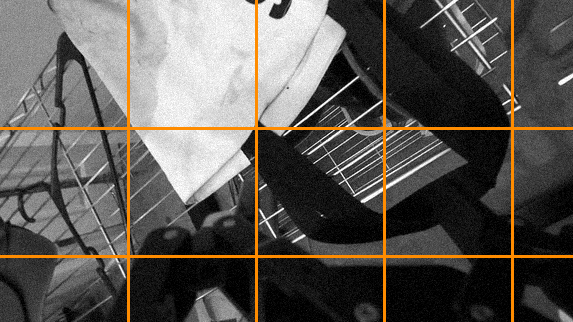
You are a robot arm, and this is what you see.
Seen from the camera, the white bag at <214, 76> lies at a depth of 34.2 centimeters.
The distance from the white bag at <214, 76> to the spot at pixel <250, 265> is 28.3 centimeters.
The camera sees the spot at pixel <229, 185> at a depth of 69.3 centimeters.
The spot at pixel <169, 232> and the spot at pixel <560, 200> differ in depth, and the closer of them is the spot at pixel <169, 232>.
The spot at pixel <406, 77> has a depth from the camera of 22.4 centimeters.
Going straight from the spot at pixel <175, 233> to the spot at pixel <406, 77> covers 18.4 centimeters.
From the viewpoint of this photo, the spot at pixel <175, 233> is 10.8 centimeters away.
